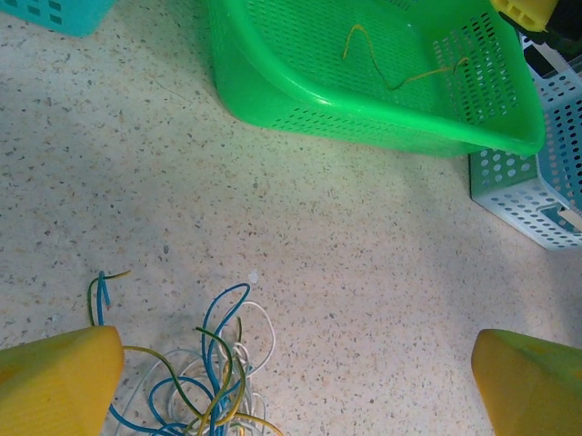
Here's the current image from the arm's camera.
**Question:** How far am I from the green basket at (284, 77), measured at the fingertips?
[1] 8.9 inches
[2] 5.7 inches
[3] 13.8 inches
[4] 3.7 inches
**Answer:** [2] 5.7 inches

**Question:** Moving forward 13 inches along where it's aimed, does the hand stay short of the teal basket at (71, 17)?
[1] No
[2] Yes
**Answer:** [1] No

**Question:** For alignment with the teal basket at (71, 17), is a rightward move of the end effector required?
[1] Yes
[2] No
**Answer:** [2] No

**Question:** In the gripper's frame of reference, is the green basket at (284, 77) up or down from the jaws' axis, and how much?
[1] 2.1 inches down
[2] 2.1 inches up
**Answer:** [2] 2.1 inches up

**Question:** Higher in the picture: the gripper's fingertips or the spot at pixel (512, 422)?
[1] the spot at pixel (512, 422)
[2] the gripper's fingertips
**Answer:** [2] the gripper's fingertips

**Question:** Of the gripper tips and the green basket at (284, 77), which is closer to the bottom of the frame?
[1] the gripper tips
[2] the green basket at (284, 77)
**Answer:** [1] the gripper tips

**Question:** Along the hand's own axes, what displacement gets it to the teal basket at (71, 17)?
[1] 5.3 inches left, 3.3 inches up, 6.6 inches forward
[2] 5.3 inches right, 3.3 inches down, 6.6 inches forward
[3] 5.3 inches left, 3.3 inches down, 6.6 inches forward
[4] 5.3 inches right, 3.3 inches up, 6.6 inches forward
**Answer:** [1] 5.3 inches left, 3.3 inches up, 6.6 inches forward

